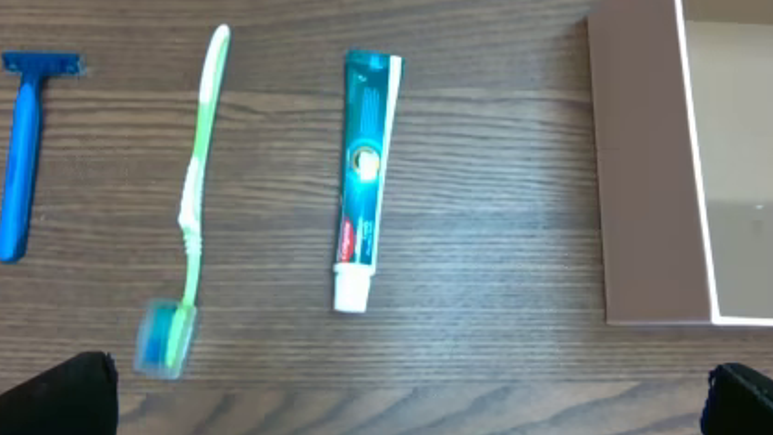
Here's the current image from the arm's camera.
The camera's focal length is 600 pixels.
| fingertip distance (the toothpaste tube at [372, 67]) | 0.263 m. |
| end effector lateral offset to the green toothbrush at [167, 324] | Left: 0.120 m. |
| the blue razor at [39, 65] along-axis distance ahead of gripper | 0.243 m. |
| the blue razor at [39, 65] side-to-side offset from the jaws | Left: 0.202 m. |
| the green toothbrush at [167, 324] camera depth | 0.292 m. |
